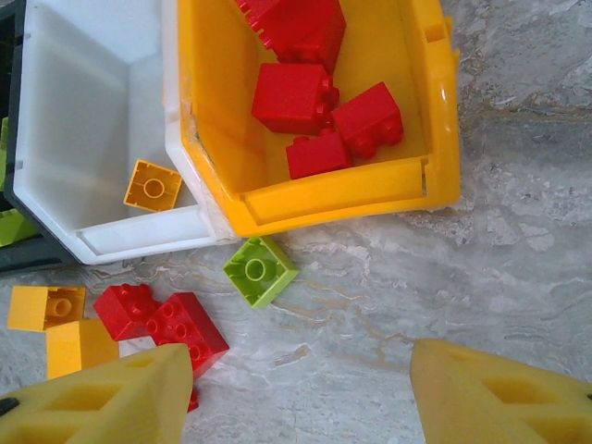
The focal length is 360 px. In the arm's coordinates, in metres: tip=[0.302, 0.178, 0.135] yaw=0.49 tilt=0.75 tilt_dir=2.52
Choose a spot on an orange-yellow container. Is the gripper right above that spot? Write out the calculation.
Orange-yellow container: pixel (351, 198)
Spot straight below the gripper: (382, 327)
Error right in the picture ≈ -0.004 m
Error up in the picture ≈ 0.065 m
Picture right, in the arm's axes = (cos(yaw), sin(yaw)) = (cos(0.49), sin(0.49)) = (0.882, 0.471)
Picture up, in the arm's axes = (-sin(yaw), cos(yaw)) = (-0.471, 0.882)
Move = error right × picture right + error up × picture up = -0.004 × (0.882, 0.471) + 0.065 × (-0.471, 0.882) = (-0.034, 0.055) m
New position = tip + move = (0.302, 0.178) + (-0.034, 0.055) = (0.268, 0.233) m
Distance to move = √((-0.034)² + 0.055²) = 0.065 m
Lined up (within 0.02 m)? 0.065 ≥ 0.02, so no
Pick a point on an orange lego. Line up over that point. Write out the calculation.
Orange lego: pixel (153, 185)
Spot straight below the gripper: (382, 327)
Error right in the picture ≈ -0.145 m
Error up in the picture ≈ 0.094 m
Picture right, in the arm's axes = (cos(yaw), sin(yaw)) = (cos(0.49), sin(0.49)) = (0.882, 0.471)
Picture up, in the arm's axes = (-sin(yaw), cos(yaw)) = (-0.471, 0.882)
Move = error right × picture right + error up × picture up = -0.145 × (0.882, 0.471) + 0.094 × (-0.471, 0.882) = (-0.172, 0.015) m
New position = tip + move = (0.302, 0.178) + (-0.172, 0.015) = (0.130, 0.193) m
Distance to move = √((-0.172)² + 0.015²) = 0.173 m
Already lined up (within 0.02 m)? 0.173 ≥ 0.02, so no
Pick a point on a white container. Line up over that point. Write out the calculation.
White container: pixel (84, 111)
Spot straight below the gripper: (382, 327)
Error right in the picture ≈ -0.190 m
Error up in the picture ≈ 0.149 m
Picture right, in the arm's axes = (cos(yaw), sin(yaw)) = (cos(0.49), sin(0.49)) = (0.882, 0.471)
Picture up, in the arm's axes = (-sin(yaw), cos(yaw)) = (-0.471, 0.882)
Move = error right × picture right + error up × picture up = -0.190 × (0.882, 0.471) + 0.149 × (-0.471, 0.882) = (-0.238, 0.042) m
New position = tip + move = (0.302, 0.178) + (-0.238, 0.042) = (0.064, 0.220) m
Distance to move = √((-0.238)² + 0.042²) = 0.242 m
Already lined up (within 0.02 m)? 0.242 ≥ 0.02, so no
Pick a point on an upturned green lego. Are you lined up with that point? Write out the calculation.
Upturned green lego: pixel (260, 268)
Spot straight below the gripper: (382, 327)
Error right in the picture ≈ -0.069 m
Error up in the picture ≈ 0.034 m
Picture right, in the arm's axes = (cos(yaw), sin(yaw)) = (cos(0.49), sin(0.49)) = (0.882, 0.471)
Picture up, in the arm's axes = (-sin(yaw), cos(yaw)) = (-0.471, 0.882)
Move = error right × picture right + error up × picture up = -0.069 × (0.882, 0.471) + 0.034 × (-0.471, 0.882) = (-0.077, -0.003) m
New position = tip + move = (0.302, 0.178) + (-0.077, -0.003) = (0.225, 0.175) m
Distance to move = √((-0.077)² + (-0.003)²) = 0.077 m
Lined up (within 0.02 m)? 0.077 ≥ 0.02, so no
